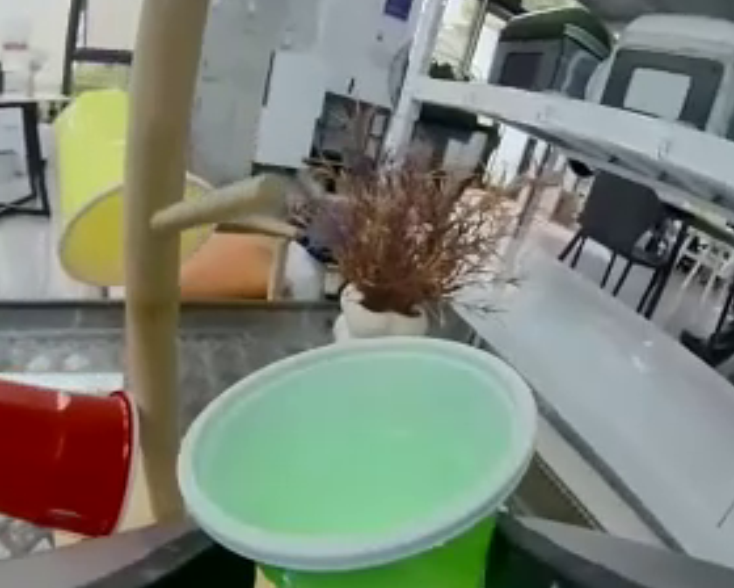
Operator: What depth would a depth sensor at the camera report for the surface at <237, 337> (mm)?
Robot: 455 mm.
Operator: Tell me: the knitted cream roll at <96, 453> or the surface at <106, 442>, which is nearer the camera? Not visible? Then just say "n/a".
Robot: n/a
Operator: So how far away from us is the green cup at <363, 471> in this picture (mm)? Not visible? Then just say "n/a".
Robot: 94 mm.
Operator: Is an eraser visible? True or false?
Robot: False.
Operator: How much distance separates the camera from the surface at <176, 221> (mm)?
Robot: 113 mm.
